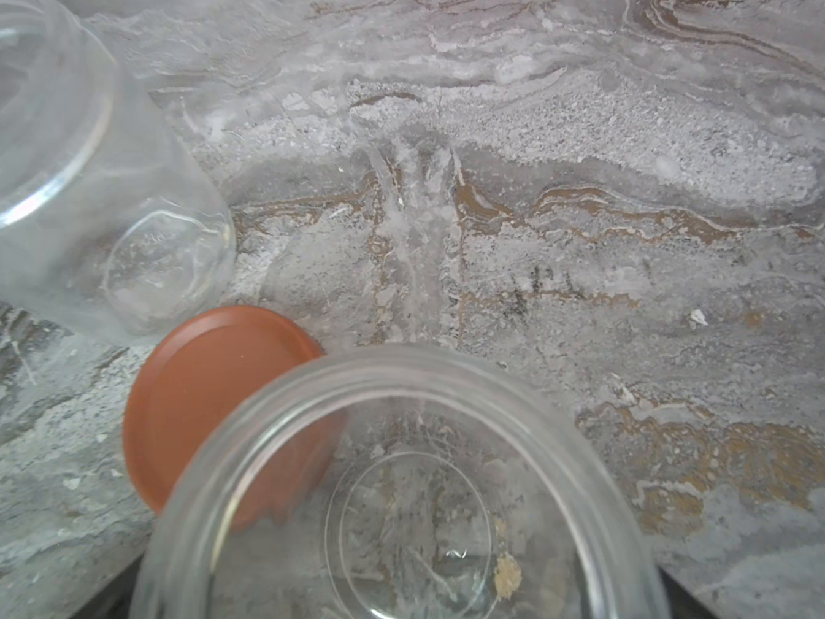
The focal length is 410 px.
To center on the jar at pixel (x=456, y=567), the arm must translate right.
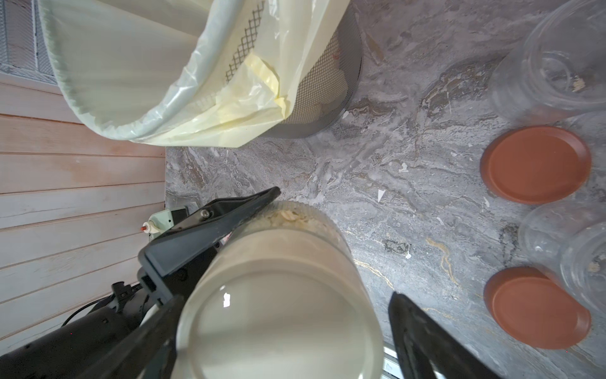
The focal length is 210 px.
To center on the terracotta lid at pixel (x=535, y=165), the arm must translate right.
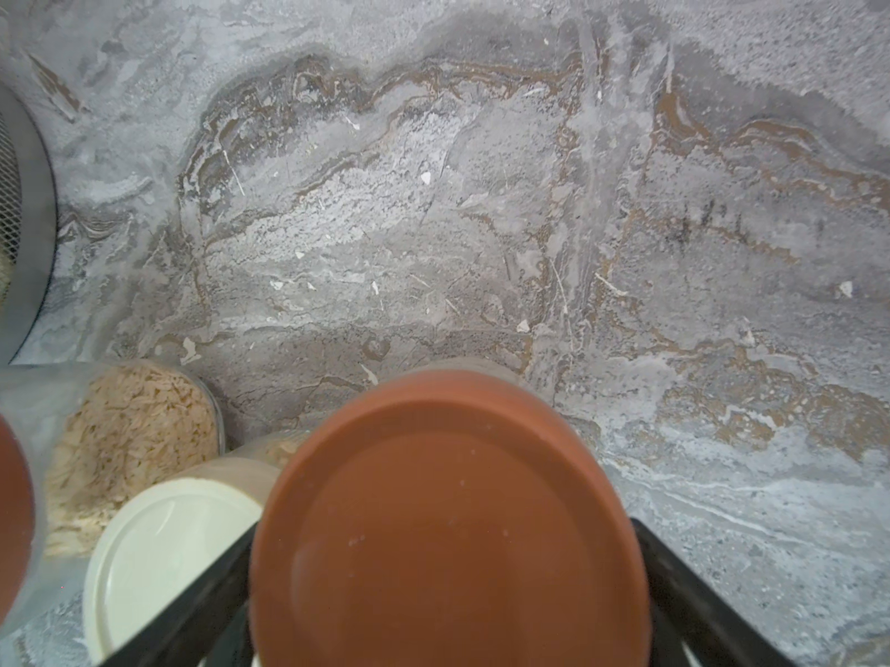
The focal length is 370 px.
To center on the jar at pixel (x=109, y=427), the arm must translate left.
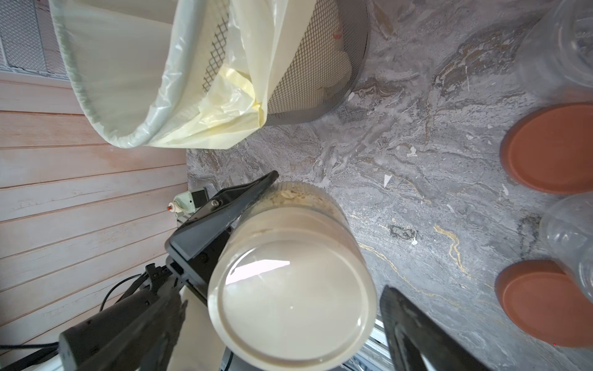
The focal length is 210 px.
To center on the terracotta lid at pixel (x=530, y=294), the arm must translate right.
